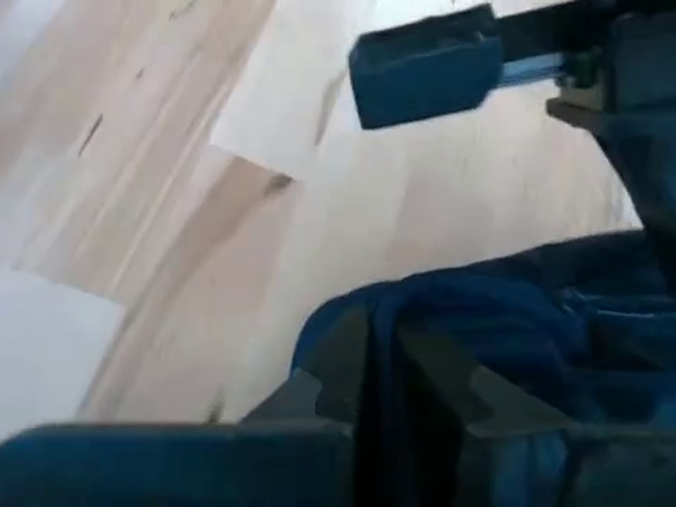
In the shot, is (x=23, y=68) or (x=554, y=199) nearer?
(x=23, y=68)

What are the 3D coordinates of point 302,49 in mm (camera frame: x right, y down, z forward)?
(-17, -96, 217)

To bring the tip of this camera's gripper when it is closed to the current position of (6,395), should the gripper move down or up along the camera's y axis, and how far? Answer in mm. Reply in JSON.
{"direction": "down", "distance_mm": 27}

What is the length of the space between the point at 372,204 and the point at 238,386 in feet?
0.309

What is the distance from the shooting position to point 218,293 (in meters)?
0.173

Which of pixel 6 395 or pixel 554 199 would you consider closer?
pixel 6 395

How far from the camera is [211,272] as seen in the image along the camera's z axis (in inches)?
6.87

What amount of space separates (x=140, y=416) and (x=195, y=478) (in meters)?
0.137

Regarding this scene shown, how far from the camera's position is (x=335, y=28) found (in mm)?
227

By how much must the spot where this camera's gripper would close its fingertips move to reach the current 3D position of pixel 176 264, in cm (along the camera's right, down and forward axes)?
(-7.0, -1.4, 6.2)

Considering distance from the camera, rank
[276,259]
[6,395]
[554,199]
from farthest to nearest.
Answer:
[554,199], [276,259], [6,395]

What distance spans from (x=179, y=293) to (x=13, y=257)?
56 mm

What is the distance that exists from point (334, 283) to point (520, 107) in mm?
148

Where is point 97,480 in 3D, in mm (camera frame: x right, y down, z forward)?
(-18, 17, 35)

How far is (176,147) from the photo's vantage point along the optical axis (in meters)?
0.184

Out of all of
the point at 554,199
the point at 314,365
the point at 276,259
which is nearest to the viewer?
the point at 314,365

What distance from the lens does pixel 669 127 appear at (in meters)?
0.104

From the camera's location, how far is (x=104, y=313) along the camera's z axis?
159mm

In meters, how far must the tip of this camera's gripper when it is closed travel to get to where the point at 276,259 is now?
0.083

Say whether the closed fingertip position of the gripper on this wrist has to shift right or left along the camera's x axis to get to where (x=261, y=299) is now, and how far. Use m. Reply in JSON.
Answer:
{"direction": "left", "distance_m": 0.040}

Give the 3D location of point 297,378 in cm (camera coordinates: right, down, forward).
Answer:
(-0.6, 1.9, 7.1)

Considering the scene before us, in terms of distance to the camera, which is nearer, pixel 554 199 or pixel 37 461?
pixel 37 461

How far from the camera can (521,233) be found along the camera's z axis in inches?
8.84

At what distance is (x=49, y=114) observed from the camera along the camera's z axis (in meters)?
0.172

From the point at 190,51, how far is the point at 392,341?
16.7 centimetres

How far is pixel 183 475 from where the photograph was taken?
3.5 cm
